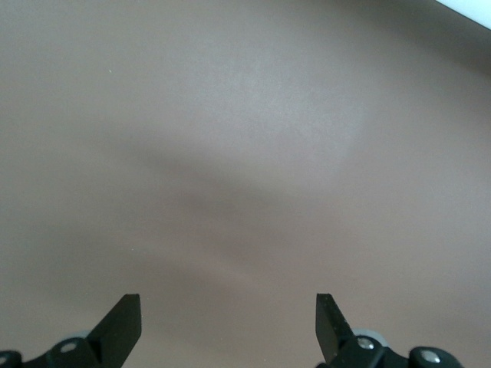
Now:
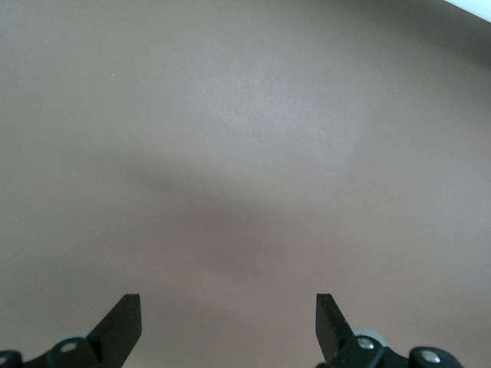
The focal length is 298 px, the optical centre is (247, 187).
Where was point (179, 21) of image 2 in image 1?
[177, 19]
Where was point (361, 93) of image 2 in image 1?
[357, 96]
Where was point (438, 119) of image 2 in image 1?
[432, 125]
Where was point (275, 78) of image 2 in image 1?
[271, 79]
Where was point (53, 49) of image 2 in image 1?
[51, 44]
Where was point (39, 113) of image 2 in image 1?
[37, 107]
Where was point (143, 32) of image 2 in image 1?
[141, 29]
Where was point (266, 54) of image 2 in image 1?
[263, 54]
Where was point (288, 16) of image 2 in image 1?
[286, 17]
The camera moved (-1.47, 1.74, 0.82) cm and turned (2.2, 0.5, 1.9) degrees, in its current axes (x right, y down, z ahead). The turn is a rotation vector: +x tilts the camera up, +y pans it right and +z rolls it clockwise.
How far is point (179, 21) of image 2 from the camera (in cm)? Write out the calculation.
Match in image 1: (177, 19)
Lens distortion: small
Without the rotation = (177, 19) rotated by (-2.2, -0.5, -1.9) degrees = (170, 36)
Shift in y = 36 − 21 = 15 px
Pixels from centre = 36 − 187 = -151 px
Depth = (focal length × move down − pixels from centre × move ahead) ÷ shift = (298 × 1.74 − (-151) × 0.82) ÷ 15 = (518.52 − (-123.82)) ÷ 15 = 642.34 ÷ 15 = 42.8 cm
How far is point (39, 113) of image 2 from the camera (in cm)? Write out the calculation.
Match in image 1: (37, 107)
Lens distortion: small
Without the rotation = (37, 107) rotated by (-2.2, -0.5, -1.9) degrees = (33, 126)
Shift in y = 126 − 113 = 13 px
Pixels from centre = 126 − 187 = -61 px
Depth = (focal length × move down − pixels from centre × move ahead) ÷ shift = (298 × 1.74 − (-61) × 0.82) ÷ 13 = (518.52 − (-50.02)) ÷ 13 = 568.54 ÷ 13 = 43.7 cm
